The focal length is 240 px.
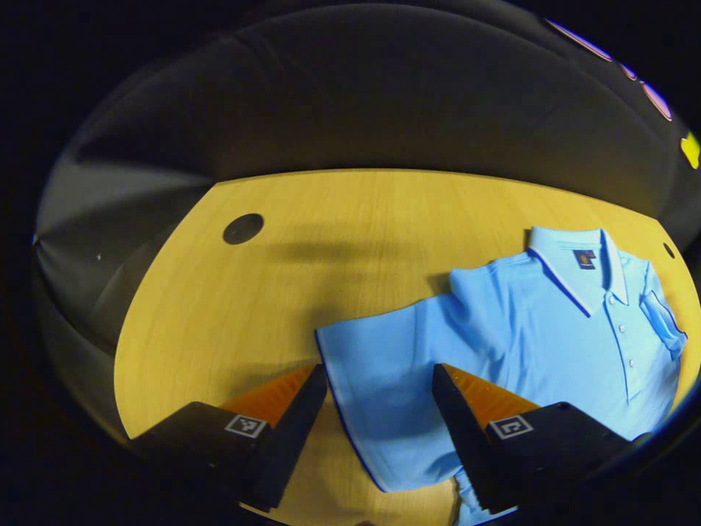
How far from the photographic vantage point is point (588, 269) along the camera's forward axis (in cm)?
15.7

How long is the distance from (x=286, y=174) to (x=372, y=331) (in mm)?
282

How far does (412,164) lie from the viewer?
287 mm

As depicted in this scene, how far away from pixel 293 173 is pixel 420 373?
32.4 centimetres

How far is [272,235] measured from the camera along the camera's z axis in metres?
0.238

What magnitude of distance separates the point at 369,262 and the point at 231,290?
13.0cm

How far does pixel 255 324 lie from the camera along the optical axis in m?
0.174

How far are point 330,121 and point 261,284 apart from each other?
0.205m

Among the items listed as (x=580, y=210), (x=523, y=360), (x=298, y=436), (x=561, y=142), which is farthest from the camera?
(x=580, y=210)

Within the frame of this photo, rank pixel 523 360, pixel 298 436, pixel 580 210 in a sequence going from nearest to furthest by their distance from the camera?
pixel 298 436 < pixel 523 360 < pixel 580 210

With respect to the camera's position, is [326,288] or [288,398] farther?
[326,288]

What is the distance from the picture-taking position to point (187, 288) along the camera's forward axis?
0.203 metres

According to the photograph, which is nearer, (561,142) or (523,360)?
(523,360)

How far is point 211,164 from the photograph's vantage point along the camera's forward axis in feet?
0.930

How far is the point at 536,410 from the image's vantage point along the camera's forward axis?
0.053 meters

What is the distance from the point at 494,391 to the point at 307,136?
319 millimetres

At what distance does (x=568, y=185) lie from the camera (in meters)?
0.244

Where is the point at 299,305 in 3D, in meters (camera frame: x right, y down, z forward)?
(-0.042, 0.038, 0.182)

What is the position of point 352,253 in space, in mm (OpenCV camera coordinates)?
(1, -9, 213)

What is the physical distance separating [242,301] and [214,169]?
26.1 cm

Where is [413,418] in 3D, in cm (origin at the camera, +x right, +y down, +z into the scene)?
(3.5, 11.1, 11.3)

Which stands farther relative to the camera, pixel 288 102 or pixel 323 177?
pixel 323 177

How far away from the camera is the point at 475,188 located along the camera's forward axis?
0.879 feet
